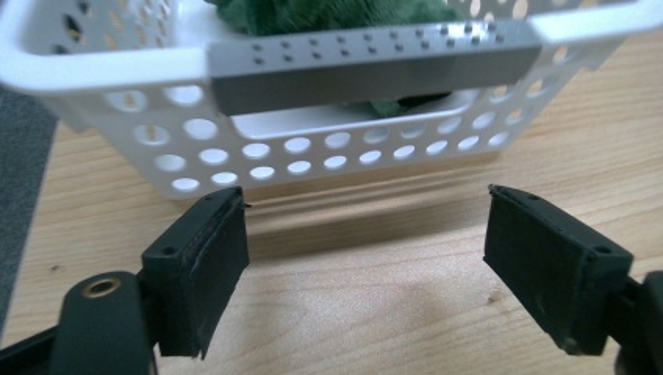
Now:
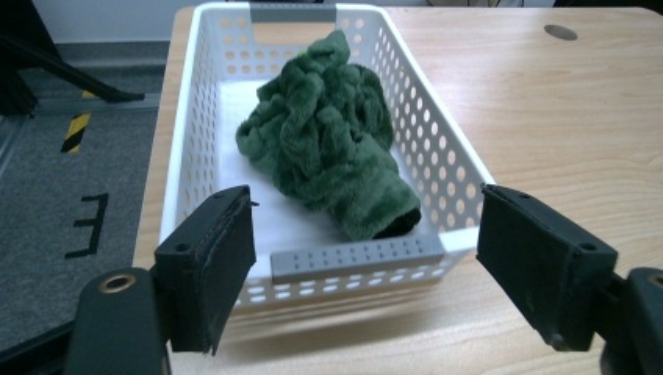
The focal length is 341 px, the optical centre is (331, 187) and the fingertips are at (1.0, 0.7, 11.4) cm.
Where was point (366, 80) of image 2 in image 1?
out of view
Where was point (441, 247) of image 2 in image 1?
[538, 36]
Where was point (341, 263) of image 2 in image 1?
[348, 57]
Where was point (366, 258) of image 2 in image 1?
[396, 50]
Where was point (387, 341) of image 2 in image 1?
[423, 237]
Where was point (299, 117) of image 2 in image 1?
out of view
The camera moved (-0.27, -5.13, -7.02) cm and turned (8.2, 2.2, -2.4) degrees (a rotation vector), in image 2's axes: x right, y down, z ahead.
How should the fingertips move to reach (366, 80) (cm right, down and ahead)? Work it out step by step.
In image 1: out of view, so can't triangulate
Estimated depth ≈ 26.8 cm
Right of the camera = (x - centre x) * depth / focal length = (366 - 331) * 26.8 / 341 = 2.8 cm
Down from the camera = (y - centre y) * depth / focal length = (80 - 187) * 26.8 / 341 = -8.4 cm
Offset = (right, down, depth) - fingertips = (2.8, -8.4, 26.8) - (1.0, 0.7, 11.4) = (1.8, -9.1, 15.4) cm
Would the fingertips close on that exact spot? no
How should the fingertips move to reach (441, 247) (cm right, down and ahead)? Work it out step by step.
In image 1: (538, 36)
Lens distortion: small
Without the rotation = (538, 36) rotated by (-8.2, -2.2, 2.4) degrees = (516, 102)
Disparity in y = 102 - 247 = -145 px
Pixels from centre = 102 - 187 = -85 px
Depth = (focal length * move down - pixels from centre * move ahead) / disparity = (341 * (-5.13) - (-85) * (-7.02)) / (-145) = (-1749.33 - 596.7) / (-145) = -2346.03 / (-145) = 16.2 cm
Right of the camera = (x - centre x) * depth / focal length = (441 - 331) * 16.2 / 341 = 5.2 cm
Down from the camera = (y - centre y) * depth / focal length = (247 - 187) * 16.2 / 341 = 2.9 cm
Offset = (right, down, depth) - fingertips = (5.2, 2.9, 16.2) - (1.0, 0.7, 11.4) = (4.2, 2.2, 4.8) cm
Would the fingertips close on that exact spot? no
